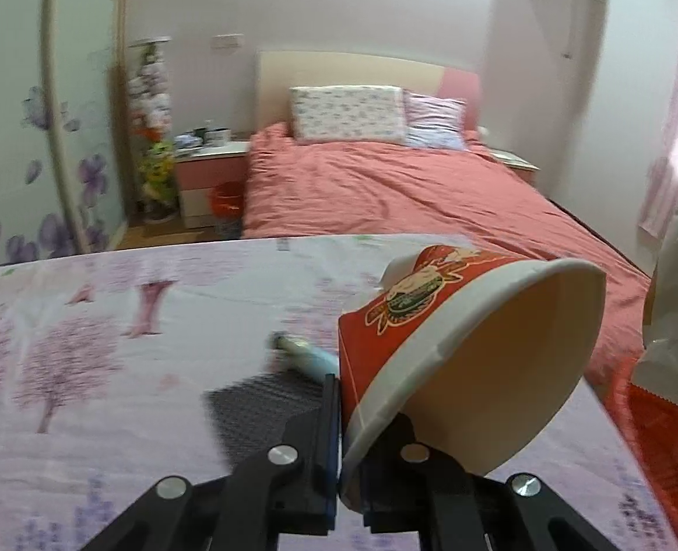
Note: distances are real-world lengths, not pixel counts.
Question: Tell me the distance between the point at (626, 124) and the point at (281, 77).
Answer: 2.515 m.

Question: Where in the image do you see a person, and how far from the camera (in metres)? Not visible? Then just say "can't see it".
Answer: can't see it

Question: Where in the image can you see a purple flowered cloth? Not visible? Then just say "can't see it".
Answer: (58, 385)

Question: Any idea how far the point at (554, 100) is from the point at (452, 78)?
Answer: 1.036 m.

